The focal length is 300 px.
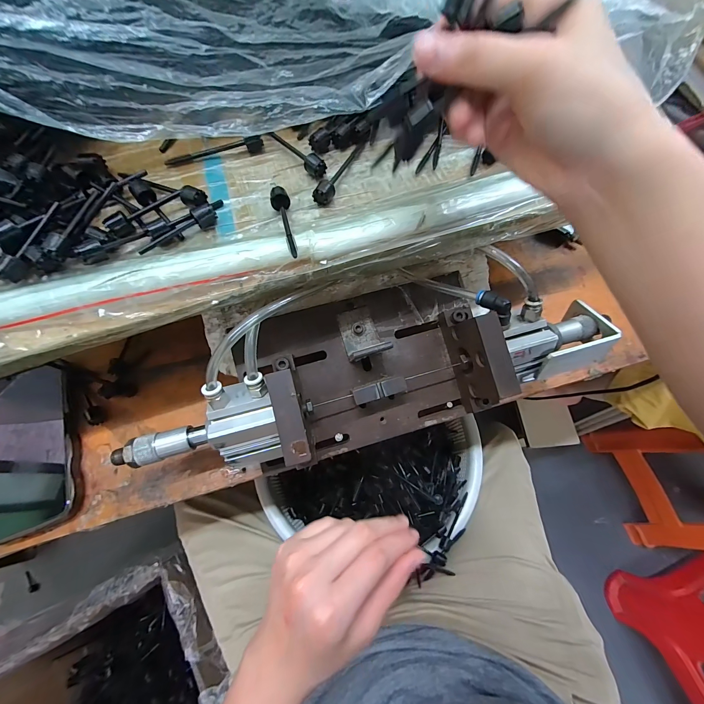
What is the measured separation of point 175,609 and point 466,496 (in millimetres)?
482

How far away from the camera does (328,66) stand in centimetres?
26.3

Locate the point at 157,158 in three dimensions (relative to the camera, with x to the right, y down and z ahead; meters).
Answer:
(-0.174, -0.174, 0.273)

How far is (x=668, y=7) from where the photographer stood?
235 mm

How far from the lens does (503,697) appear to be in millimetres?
264

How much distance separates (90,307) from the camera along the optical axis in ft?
0.69

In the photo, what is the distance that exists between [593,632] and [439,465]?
243 mm

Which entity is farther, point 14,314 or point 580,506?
point 580,506

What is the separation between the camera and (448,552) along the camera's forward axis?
0.42 meters

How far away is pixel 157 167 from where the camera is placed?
270 mm

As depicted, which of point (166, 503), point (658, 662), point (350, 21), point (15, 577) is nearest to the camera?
point (350, 21)

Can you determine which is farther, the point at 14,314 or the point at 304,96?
the point at 304,96

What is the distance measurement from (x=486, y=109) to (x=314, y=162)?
138mm

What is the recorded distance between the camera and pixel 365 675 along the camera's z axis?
293 mm

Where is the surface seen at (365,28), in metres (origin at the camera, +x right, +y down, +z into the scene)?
(0.011, -0.272, 0.255)

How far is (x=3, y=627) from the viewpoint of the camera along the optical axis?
0.58 m

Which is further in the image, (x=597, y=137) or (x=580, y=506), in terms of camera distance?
(x=580, y=506)

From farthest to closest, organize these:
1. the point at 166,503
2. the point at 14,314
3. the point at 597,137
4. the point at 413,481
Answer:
the point at 413,481, the point at 166,503, the point at 14,314, the point at 597,137

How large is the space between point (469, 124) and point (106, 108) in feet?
0.86

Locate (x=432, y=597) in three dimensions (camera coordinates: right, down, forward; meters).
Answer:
(0.100, 0.306, 0.378)

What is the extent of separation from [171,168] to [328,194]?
5.79 inches

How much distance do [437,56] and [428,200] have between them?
97 millimetres

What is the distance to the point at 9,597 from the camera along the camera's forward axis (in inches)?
32.25
